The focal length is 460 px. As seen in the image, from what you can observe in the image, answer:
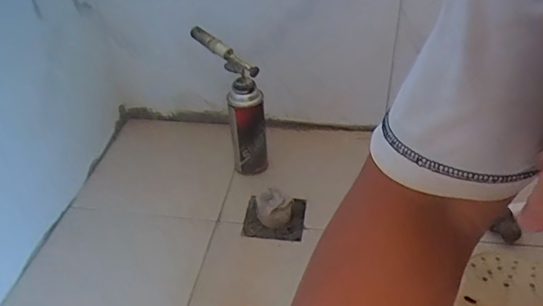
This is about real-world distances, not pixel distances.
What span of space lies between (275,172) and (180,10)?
36.3 centimetres

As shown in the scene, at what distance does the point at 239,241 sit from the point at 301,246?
3.98 inches

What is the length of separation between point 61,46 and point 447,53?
3.035ft

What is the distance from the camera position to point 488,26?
0.222 meters

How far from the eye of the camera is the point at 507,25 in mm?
216

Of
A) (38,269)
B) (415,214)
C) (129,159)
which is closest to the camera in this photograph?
(415,214)

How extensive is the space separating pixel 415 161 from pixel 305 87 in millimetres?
677

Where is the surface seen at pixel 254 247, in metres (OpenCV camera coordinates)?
(-0.027, 0.152, 0.737)

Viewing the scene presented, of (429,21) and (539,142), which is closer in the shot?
(539,142)

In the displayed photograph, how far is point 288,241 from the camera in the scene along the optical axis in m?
0.752

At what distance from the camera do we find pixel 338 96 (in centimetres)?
98.2

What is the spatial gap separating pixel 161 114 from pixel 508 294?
747 millimetres

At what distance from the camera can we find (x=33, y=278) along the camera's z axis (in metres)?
0.680

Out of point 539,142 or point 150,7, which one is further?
point 150,7

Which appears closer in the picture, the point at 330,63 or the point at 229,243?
the point at 229,243

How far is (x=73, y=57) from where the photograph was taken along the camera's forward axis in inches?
40.96

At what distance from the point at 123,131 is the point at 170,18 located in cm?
25.1

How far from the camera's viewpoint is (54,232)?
74.2cm

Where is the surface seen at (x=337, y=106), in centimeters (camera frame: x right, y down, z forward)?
(14.3, -10.1, 99.9)

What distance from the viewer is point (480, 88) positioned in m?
0.231

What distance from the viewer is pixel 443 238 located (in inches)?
10.88

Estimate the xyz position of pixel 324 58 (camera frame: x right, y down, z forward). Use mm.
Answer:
(103, -184, 895)

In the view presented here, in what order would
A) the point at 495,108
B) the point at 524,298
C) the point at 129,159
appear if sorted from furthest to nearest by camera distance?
the point at 129,159 → the point at 524,298 → the point at 495,108
